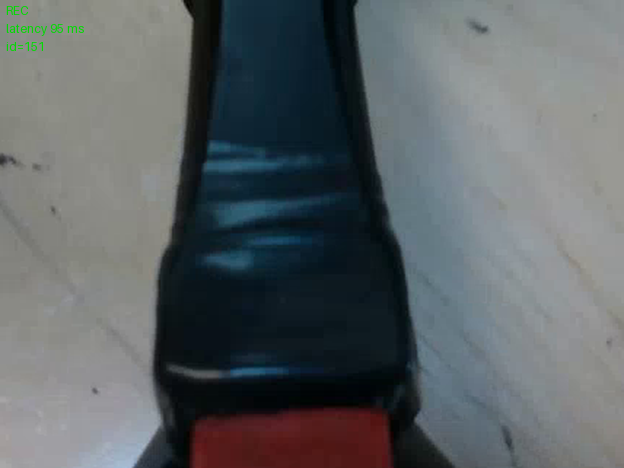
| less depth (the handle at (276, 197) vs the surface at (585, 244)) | the handle at (276, 197) |
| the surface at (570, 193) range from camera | 19.0 cm |
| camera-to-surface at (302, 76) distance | 10.3 cm |
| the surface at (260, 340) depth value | 8.8 cm |
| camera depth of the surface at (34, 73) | 18.9 cm |
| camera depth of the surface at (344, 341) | 8.8 cm |
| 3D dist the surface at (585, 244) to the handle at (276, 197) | 10.8 cm |
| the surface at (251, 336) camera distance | 8.8 cm |
